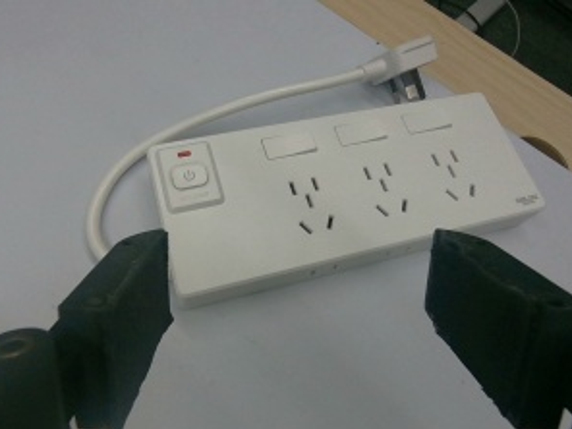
Find the true width of the power strip at (298, 200). (Unit: inches)
3.4 inches

Range to the power strip at (298, 200)? (Unit: inches)
8.7 inches

